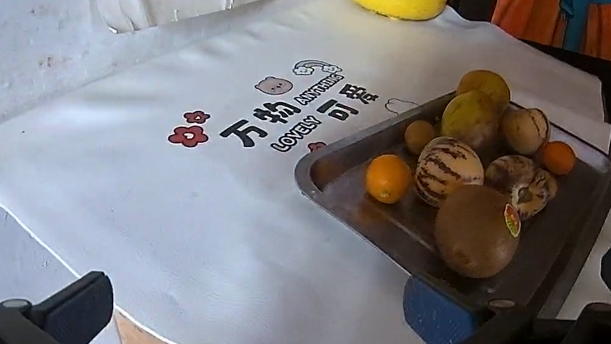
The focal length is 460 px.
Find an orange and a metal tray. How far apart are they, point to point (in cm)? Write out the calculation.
Orange: at (388, 176), depth ≈ 30.3 cm
Metal tray: at (559, 237), depth ≈ 29.3 cm
Difference across the image ≈ 15.1 cm
Depth difference = 30.3 − 29.3 = 1.0 cm
Distance = √(difference across the image² + depth difference²) = √(15.1² + 1.0²) = 15.1 cm
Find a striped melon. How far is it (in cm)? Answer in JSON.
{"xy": [450, 165], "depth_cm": 28.9}
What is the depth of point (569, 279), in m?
0.241
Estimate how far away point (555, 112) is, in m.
0.462
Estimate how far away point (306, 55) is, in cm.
52.8
